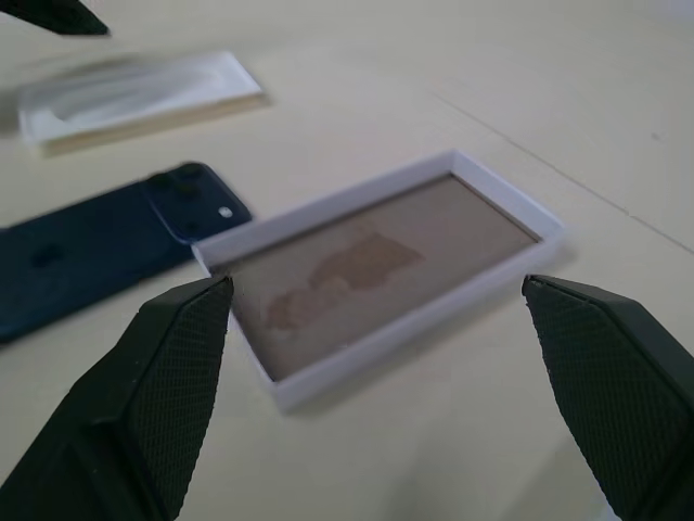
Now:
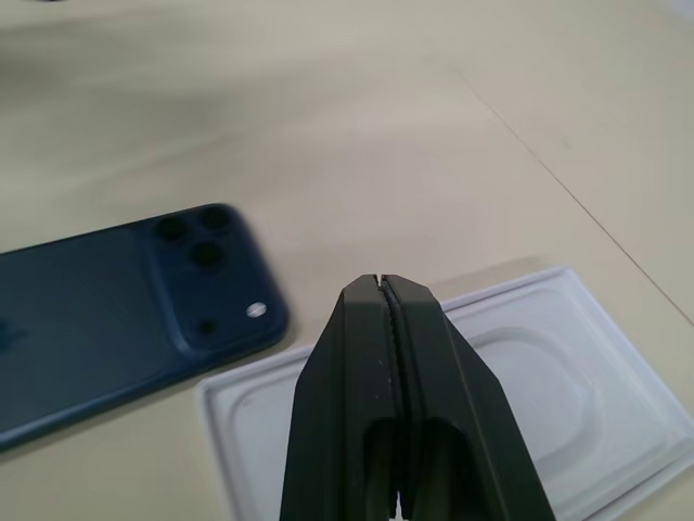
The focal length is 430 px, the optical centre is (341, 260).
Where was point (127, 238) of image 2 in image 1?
[132, 191]
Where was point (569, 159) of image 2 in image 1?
[459, 93]
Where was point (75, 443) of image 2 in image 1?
[116, 301]
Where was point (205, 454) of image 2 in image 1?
hidden
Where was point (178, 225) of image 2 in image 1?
[165, 178]
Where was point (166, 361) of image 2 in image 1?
[168, 249]
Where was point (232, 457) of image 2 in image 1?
hidden
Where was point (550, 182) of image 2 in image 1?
[443, 110]
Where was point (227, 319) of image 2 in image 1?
[205, 221]
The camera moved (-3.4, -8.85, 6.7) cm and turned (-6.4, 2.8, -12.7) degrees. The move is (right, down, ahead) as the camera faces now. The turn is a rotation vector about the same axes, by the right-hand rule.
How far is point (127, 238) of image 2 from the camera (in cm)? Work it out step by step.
Same point in image 1: (132, 191)
Lens distortion: small
With the camera's turn undone = (132, 191) rotated by (6.4, -2.8, 12.7) degrees = (126, 89)
Disparity in y = 89 - 238 = -149 px
Pixels from centre = 89 - 260 = -171 px
Depth = (focal length × move down - pixels from centre × move ahead) / disparity = (430 × (-8.85) - (-171) × 6.7) / (-149) = (-3805.5 - (-1145.7)) / (-149) = -2659.8 / (-149) = 17.9 cm
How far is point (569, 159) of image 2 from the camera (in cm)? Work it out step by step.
Same point in image 1: (459, 93)
Lens distortion: small
With the camera's turn undone = (459, 93) rotated by (6.4, -2.8, 12.7) degrees = (482, 68)
Disparity in y = 68 - 159 = -91 px
Pixels from centre = 68 - 260 = -192 px
Depth = (focal length × move down - pixels from centre × move ahead) / disparity = (430 × (-8.85) - (-192) × 6.7) / (-91) = (-3805.5 - (-1286.4)) / (-91) = -2519.1 / (-91) = 27.7 cm
